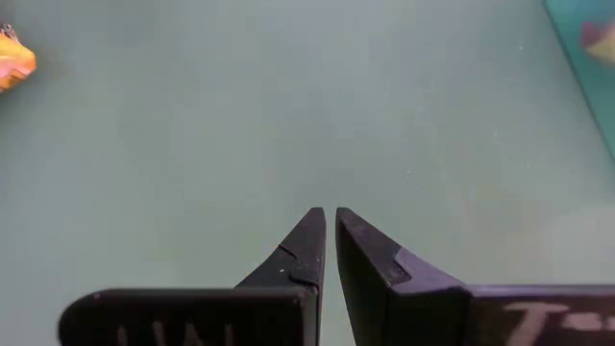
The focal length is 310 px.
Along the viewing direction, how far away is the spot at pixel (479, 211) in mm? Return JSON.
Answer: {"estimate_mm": 173}
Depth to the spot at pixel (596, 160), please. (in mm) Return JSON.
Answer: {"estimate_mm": 176}
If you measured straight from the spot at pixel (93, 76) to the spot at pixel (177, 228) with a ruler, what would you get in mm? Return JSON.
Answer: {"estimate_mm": 97}
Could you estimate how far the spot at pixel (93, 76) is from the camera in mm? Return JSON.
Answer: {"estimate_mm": 174}
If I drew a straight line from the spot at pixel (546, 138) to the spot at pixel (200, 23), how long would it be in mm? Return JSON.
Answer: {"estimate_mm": 207}
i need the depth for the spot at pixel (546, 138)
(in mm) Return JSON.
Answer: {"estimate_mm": 176}
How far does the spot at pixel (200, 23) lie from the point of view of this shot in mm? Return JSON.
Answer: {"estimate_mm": 177}
